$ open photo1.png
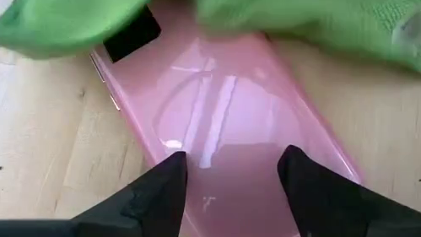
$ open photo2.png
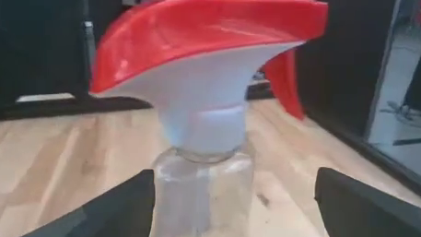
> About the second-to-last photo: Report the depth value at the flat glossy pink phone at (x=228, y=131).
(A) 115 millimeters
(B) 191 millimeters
A
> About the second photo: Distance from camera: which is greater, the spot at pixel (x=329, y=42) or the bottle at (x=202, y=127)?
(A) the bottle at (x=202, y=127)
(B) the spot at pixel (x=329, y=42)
B
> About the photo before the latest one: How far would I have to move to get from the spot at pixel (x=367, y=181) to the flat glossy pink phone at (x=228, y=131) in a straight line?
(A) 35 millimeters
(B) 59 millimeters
B
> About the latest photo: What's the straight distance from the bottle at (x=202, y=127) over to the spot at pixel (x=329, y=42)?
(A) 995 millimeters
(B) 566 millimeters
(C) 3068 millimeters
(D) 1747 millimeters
D
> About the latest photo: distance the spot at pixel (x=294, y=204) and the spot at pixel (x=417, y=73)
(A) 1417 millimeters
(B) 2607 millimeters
B
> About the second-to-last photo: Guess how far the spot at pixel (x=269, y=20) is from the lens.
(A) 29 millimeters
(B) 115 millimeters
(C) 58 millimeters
B
